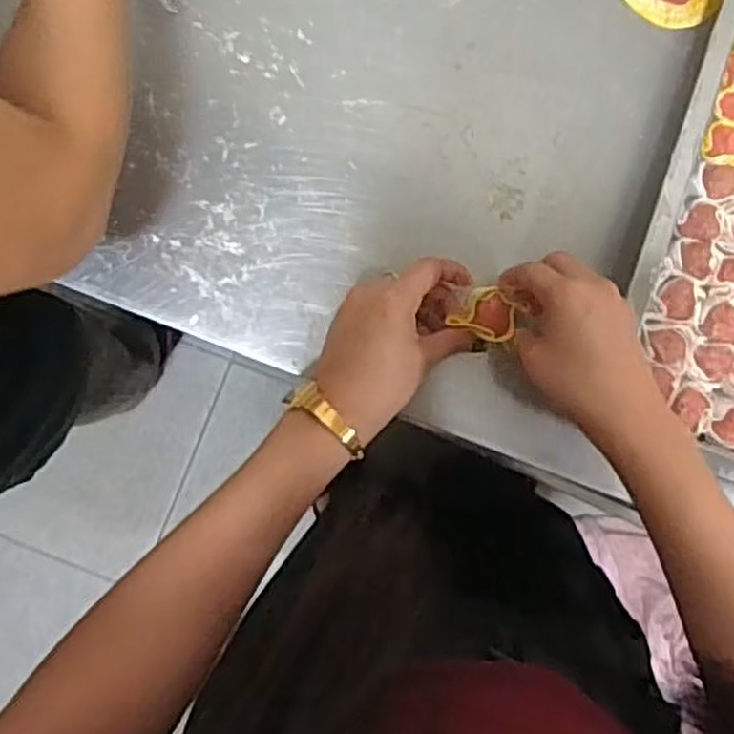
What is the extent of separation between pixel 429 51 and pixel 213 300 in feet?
0.770

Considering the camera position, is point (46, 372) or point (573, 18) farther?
point (46, 372)

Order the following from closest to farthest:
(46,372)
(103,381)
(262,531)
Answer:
(262,531) < (46,372) < (103,381)

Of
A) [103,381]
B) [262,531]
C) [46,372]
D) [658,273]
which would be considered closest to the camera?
[262,531]

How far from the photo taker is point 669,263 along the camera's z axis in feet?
1.541

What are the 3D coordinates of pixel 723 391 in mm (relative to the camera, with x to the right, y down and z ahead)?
(227, 11, 476)

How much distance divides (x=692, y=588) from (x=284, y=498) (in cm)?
20.3

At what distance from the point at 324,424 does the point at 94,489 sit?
92.6 centimetres

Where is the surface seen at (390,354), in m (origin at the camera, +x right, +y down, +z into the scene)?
(0.014, -0.011, 0.435)

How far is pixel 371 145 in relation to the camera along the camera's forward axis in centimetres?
49.9

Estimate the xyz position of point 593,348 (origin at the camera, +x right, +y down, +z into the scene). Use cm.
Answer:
(12.0, -1.3, 39.3)

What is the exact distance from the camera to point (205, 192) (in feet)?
1.632

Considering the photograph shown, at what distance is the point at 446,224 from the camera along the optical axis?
0.502 metres

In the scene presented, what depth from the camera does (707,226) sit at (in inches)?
18.49

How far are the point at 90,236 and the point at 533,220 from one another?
29.1cm

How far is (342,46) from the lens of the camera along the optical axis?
1.630 feet

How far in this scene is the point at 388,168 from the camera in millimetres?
500

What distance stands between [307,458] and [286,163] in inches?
8.10

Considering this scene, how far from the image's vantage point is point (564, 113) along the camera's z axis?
1.626 ft

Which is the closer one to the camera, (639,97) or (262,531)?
(262,531)

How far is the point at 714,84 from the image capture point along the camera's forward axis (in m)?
0.453

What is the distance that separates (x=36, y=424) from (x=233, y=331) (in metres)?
0.261
